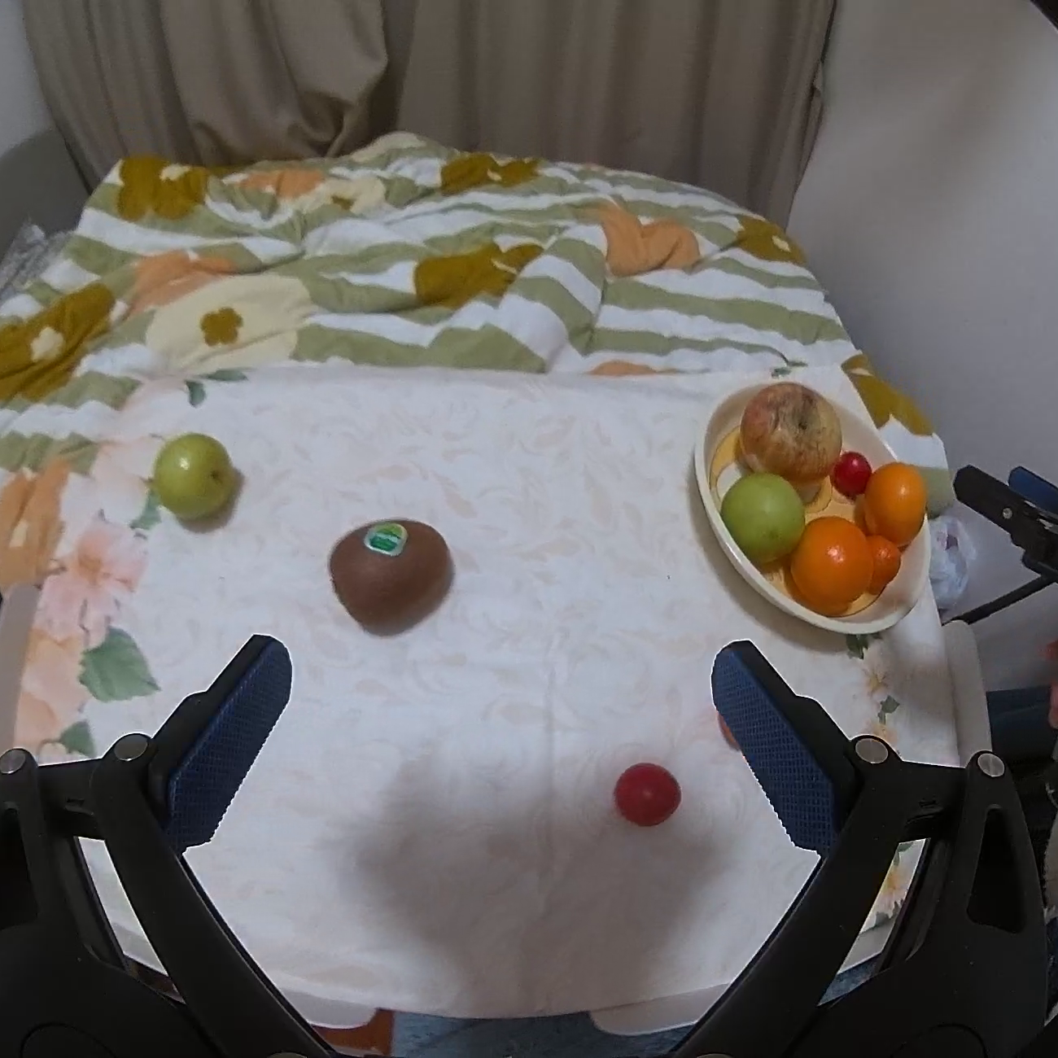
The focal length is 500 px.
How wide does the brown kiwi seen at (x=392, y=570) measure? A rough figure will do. 0.06m.
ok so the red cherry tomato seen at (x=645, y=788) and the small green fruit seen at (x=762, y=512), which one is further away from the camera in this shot The small green fruit.
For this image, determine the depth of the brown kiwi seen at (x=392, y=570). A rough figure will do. 0.24m.
